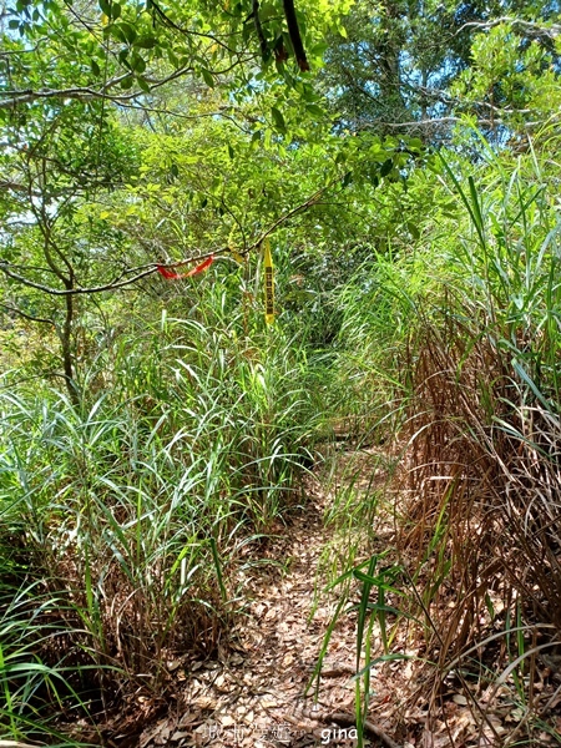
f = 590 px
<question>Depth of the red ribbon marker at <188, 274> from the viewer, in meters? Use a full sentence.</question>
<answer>Along the camera's viewing axis, the red ribbon marker at <188, 274> is 2.339 m out.</answer>
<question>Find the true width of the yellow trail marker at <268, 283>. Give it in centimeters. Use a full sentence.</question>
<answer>Side to side, the width of the yellow trail marker at <268, 283> is about 3.5 cm.</answer>
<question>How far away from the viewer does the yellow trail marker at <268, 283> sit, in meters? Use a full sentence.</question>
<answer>From where the picture was taken, the yellow trail marker at <268, 283> is about 2.335 m away.</answer>
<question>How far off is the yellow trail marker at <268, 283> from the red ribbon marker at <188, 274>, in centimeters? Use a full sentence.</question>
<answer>A straight line from the red ribbon marker at <188, 274> to the yellow trail marker at <268, 283> would be 31.7 cm long.</answer>
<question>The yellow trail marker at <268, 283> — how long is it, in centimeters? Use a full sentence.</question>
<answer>The maximum extent of the yellow trail marker at <268, 283> is roughly 33.0 cm.</answer>
